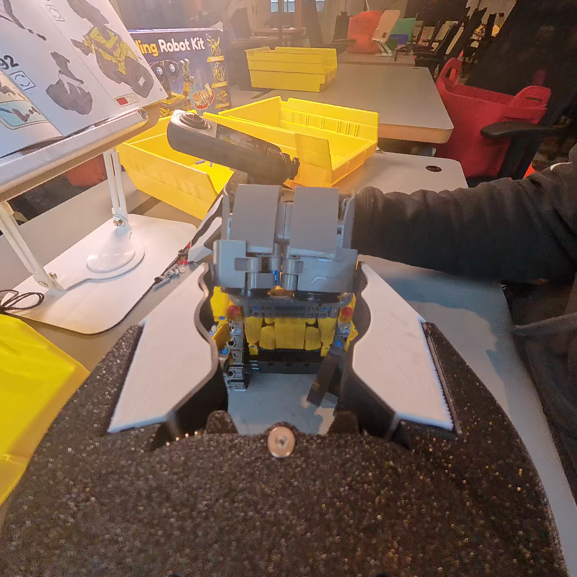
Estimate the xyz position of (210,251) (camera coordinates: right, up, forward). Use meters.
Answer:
(-0.101, 0.048, 0.313)

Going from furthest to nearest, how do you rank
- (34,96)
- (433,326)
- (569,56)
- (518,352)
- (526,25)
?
(526,25) → (569,56) → (518,352) → (34,96) → (433,326)

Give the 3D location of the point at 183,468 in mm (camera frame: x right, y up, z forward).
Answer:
(-21, -36, 48)

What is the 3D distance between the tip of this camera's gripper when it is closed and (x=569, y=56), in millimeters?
1408

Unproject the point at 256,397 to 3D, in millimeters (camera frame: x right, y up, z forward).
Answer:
(-31, -104, 231)

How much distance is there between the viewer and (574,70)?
815 mm

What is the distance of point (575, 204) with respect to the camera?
0.785ft

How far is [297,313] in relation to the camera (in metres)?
0.16

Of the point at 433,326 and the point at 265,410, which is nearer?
the point at 433,326

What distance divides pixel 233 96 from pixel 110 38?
666 millimetres

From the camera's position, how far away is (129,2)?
459mm

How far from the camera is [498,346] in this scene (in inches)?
10.45

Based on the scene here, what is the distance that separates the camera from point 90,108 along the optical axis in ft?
0.80

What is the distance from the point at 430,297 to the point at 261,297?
260mm

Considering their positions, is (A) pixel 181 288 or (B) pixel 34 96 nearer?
(A) pixel 181 288

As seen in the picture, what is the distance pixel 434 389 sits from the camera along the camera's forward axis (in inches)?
2.66

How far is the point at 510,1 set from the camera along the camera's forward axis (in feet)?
12.25

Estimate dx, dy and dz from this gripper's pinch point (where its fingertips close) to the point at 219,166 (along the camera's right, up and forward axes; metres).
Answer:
(-0.165, 0.279, 0.428)

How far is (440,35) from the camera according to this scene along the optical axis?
3503 millimetres

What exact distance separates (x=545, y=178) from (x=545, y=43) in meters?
1.19

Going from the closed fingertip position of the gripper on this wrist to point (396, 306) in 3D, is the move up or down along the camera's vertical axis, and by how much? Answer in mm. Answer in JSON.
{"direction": "down", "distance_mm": 22}

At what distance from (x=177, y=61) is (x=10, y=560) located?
29.36 inches

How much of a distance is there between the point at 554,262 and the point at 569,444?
18.5 centimetres

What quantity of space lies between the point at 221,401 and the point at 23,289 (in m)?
0.40

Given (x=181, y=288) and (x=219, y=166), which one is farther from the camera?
(x=219, y=166)

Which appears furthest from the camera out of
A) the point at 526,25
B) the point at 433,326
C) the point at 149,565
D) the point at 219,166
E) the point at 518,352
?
the point at 526,25

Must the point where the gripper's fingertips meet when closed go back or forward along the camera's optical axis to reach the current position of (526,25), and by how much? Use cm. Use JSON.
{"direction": "forward", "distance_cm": 78.8}
